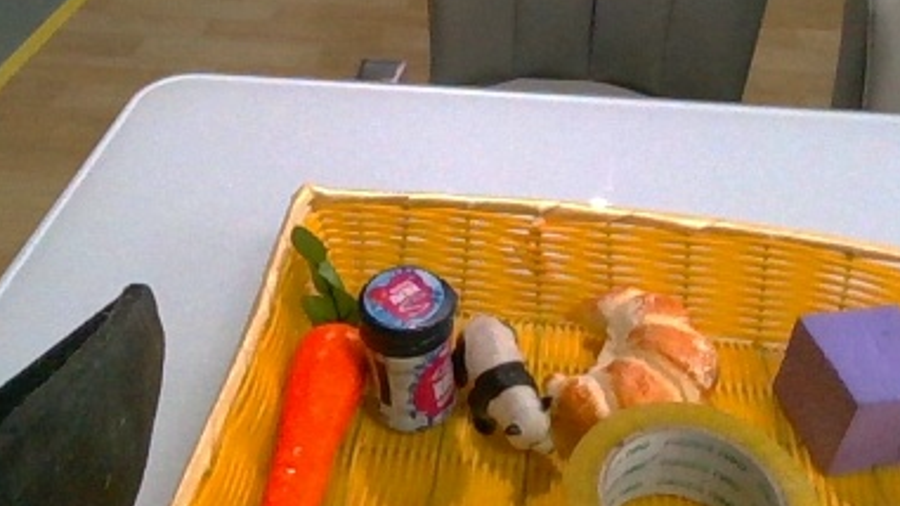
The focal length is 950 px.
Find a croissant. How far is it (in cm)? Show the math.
Location: (653, 360)
Edges: (548, 386), (697, 331)
Size in pixels = √((697 - 548)² + (386 - 331)²) = 159 px
Real size ≈ 8.3 cm
Depth = focal length × real size / size in pixels = 950 × 8.3 / 159 = 49.6 cm
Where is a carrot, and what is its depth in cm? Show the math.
Location: (329, 372)
Edges: (273, 456), (330, 470)
Size in pixels = √((330 - 273)² + (470 - 456)²) = 59 px
Real size ≈ 2.8 cm
Depth = focal length × real size / size in pixels = 950 × 2.8 / 59 = 45.1 cm
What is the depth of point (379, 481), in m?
0.47
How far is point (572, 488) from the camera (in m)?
0.42
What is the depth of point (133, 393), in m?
0.09
